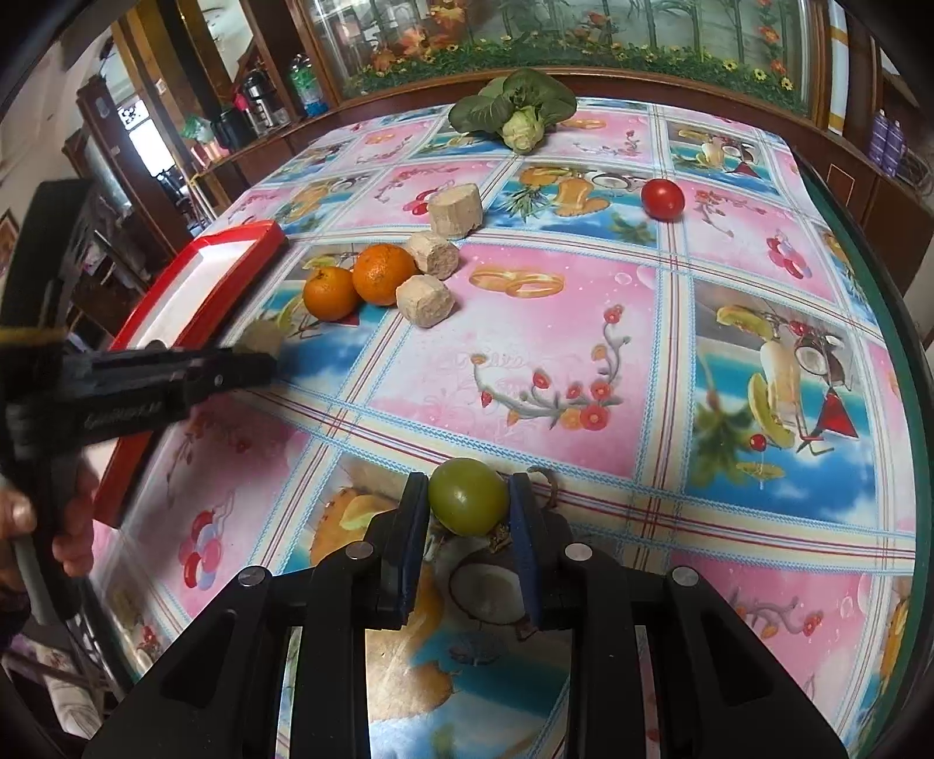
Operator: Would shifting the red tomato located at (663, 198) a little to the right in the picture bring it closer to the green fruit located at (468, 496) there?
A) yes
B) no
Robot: B)
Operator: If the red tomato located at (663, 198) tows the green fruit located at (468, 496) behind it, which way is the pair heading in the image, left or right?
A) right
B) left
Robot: A)
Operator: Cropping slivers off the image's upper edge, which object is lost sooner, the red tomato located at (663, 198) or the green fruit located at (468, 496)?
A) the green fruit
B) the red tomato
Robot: B)
